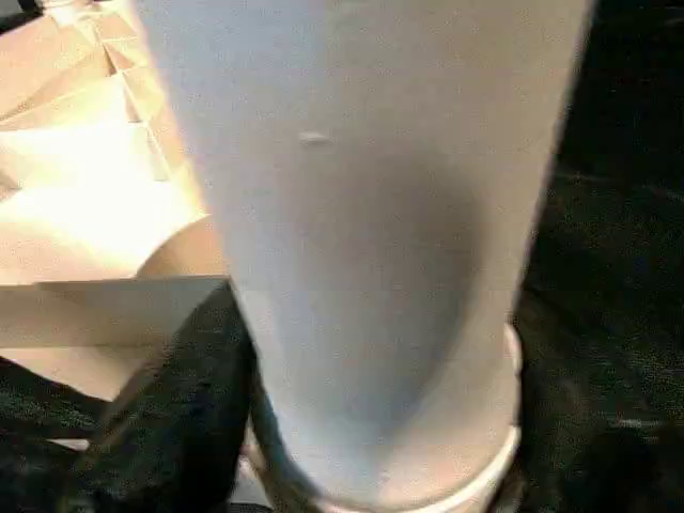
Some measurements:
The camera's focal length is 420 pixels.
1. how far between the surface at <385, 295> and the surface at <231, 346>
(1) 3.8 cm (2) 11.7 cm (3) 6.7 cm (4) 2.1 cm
(1)
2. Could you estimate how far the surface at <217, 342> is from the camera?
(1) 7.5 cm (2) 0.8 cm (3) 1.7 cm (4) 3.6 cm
(1)
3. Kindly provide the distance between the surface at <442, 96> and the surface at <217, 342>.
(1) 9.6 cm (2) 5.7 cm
(2)
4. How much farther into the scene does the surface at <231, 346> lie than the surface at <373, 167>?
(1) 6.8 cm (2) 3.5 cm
(2)
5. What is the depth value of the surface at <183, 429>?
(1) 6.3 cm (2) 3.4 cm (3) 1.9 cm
(1)
